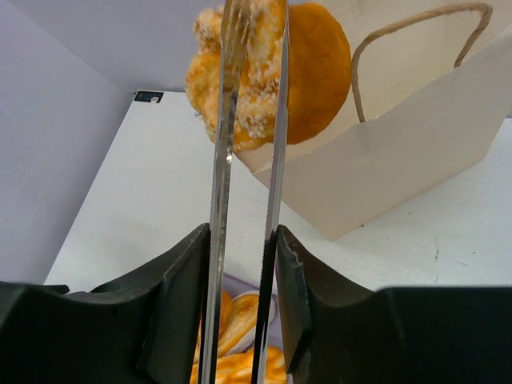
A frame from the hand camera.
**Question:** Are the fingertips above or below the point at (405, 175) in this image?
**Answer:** below

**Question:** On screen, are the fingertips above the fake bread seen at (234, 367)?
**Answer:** yes

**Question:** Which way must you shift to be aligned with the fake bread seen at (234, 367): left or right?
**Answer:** left

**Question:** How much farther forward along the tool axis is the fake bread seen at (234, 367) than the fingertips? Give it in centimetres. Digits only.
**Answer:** 1.2

